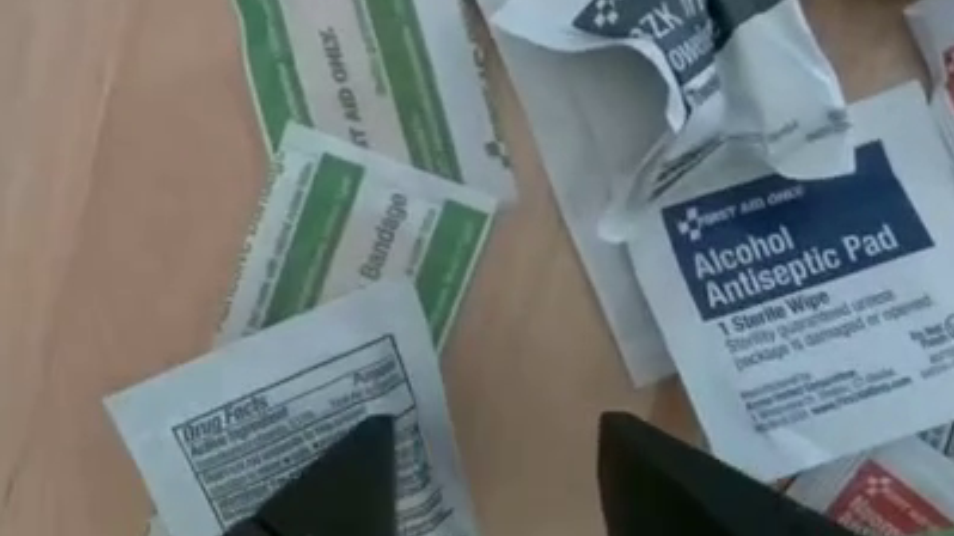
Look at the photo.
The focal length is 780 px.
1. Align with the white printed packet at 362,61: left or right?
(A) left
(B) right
A
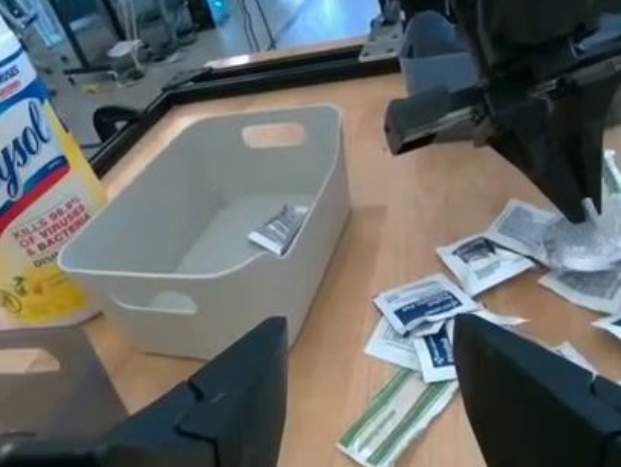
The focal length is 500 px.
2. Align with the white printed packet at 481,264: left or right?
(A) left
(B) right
B
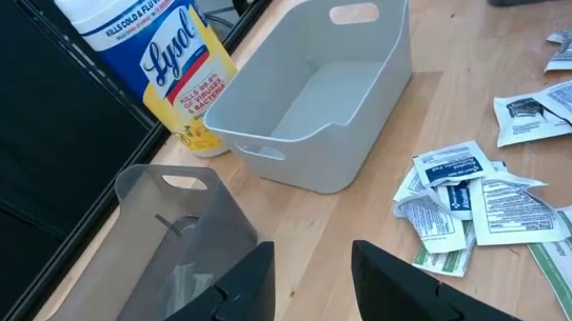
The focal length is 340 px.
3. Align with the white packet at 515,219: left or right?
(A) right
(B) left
A
